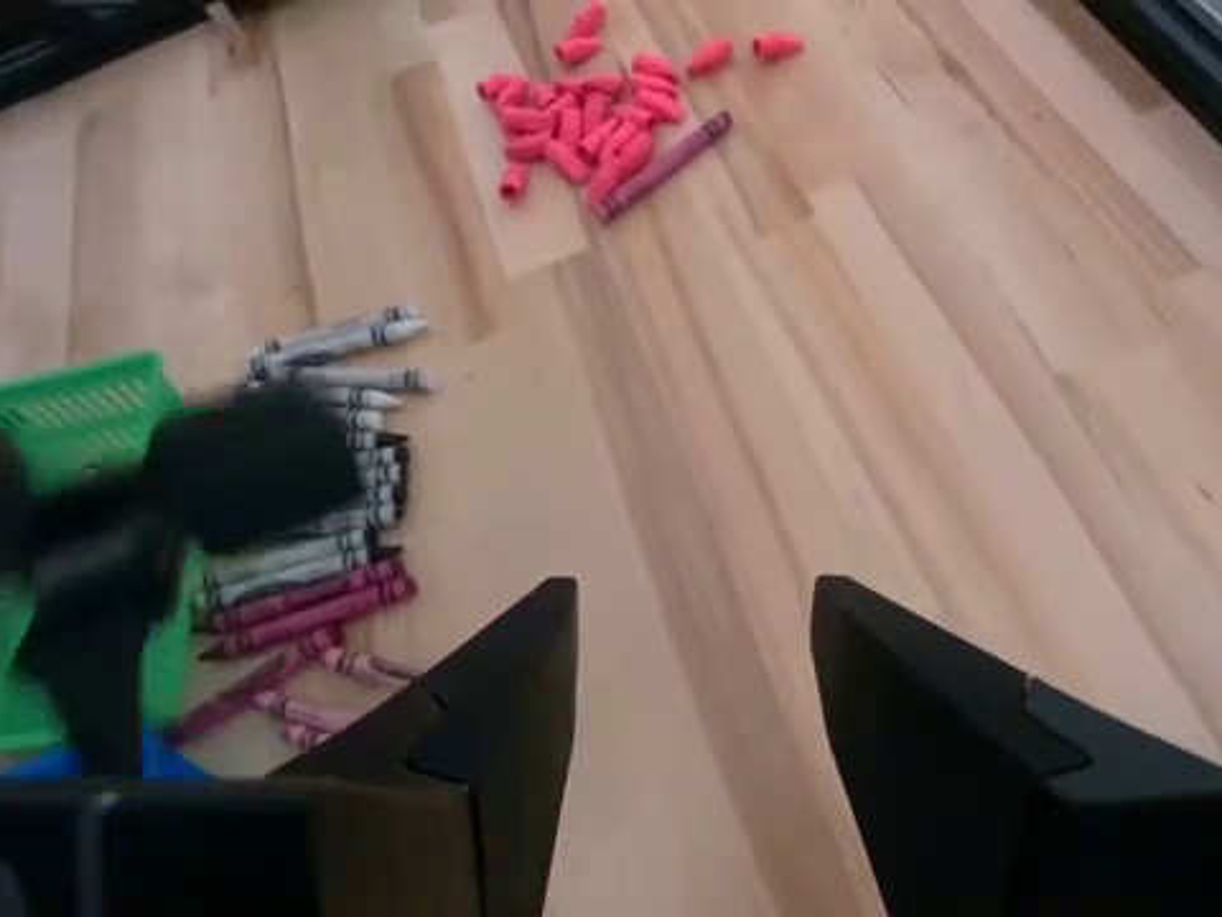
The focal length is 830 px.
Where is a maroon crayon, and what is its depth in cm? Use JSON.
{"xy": [668, 164], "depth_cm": 38.6}
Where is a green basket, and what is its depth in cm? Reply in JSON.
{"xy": [80, 416], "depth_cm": 35.5}
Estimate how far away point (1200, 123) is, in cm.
34.0
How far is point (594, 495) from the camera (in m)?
0.324
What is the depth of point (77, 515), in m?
0.173
